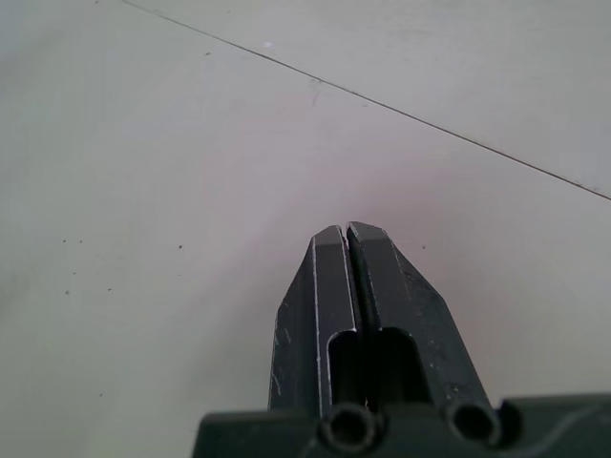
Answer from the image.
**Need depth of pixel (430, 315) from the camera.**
Approx. 6.2 centimeters.

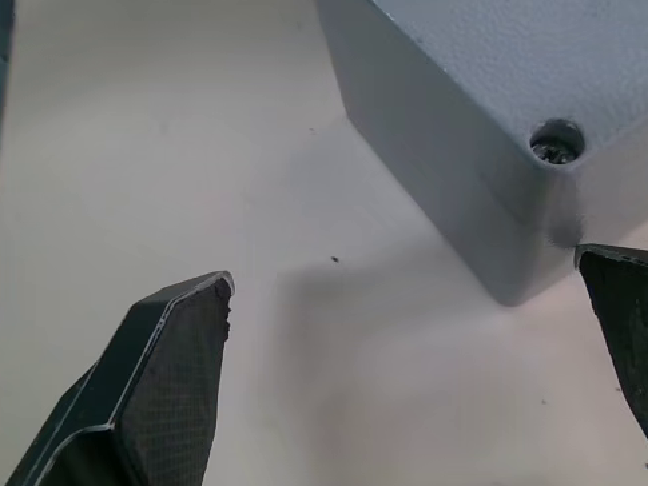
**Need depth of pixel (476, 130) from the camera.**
Approx. 7.7 centimeters.

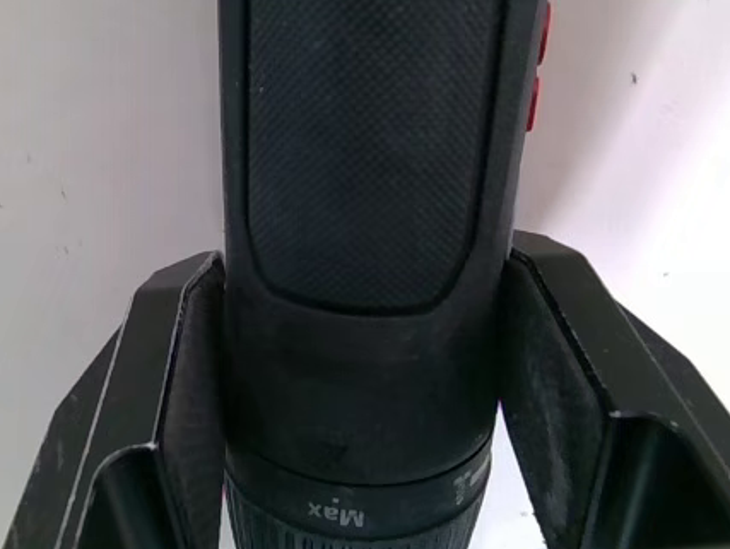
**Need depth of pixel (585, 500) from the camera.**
Approx. 6.9 centimeters.

